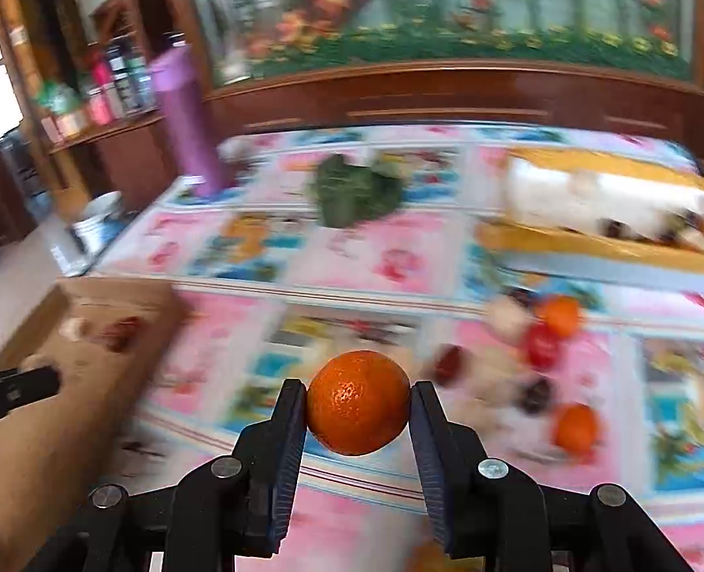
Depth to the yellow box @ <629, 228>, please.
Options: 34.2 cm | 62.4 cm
34.2 cm
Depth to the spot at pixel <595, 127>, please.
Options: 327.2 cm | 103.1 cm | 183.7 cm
103.1 cm
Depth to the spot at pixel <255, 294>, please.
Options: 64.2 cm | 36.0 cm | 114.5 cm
36.0 cm
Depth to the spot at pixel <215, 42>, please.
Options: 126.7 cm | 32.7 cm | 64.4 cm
126.7 cm
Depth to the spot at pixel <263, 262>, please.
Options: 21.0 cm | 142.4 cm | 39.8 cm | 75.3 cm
39.8 cm
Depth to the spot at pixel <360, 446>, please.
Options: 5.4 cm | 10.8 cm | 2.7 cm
10.8 cm
